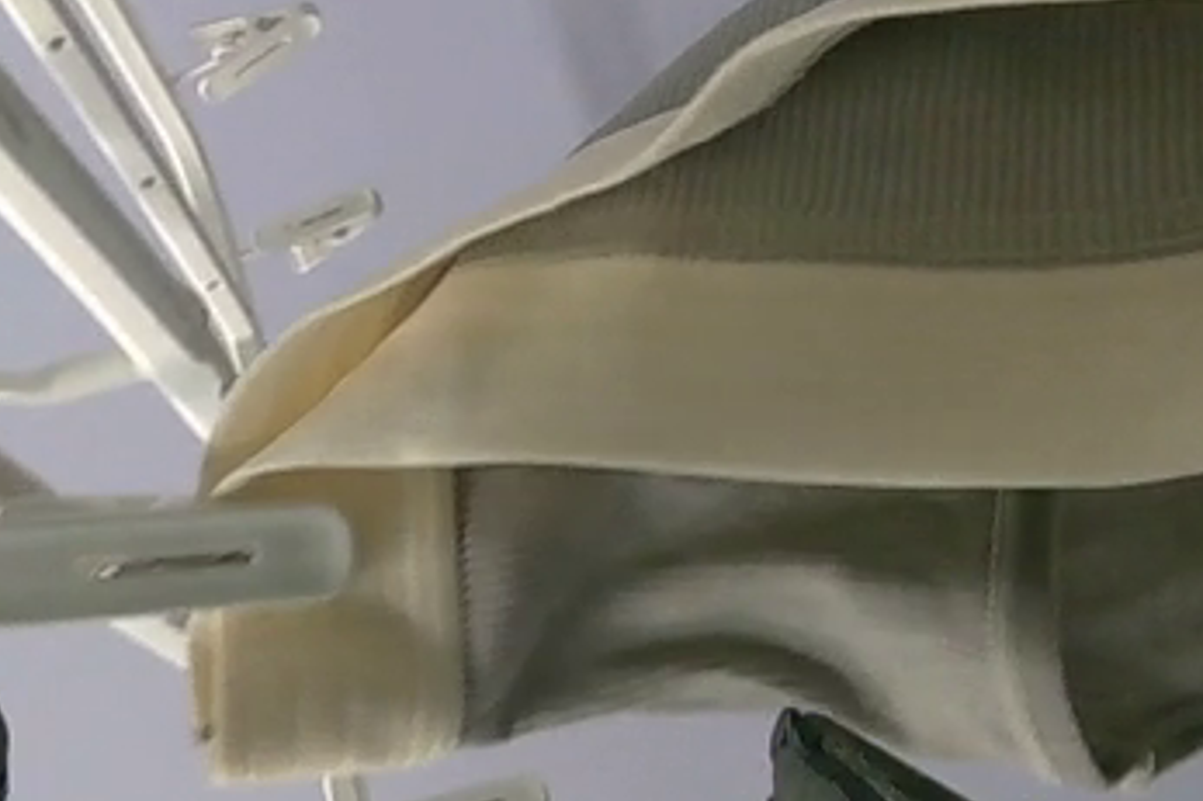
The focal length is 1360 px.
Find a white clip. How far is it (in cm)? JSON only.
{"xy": [247, 50], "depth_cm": 54.9}
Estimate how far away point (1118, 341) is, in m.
0.161
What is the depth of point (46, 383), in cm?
39.9
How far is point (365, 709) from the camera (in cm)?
17.4
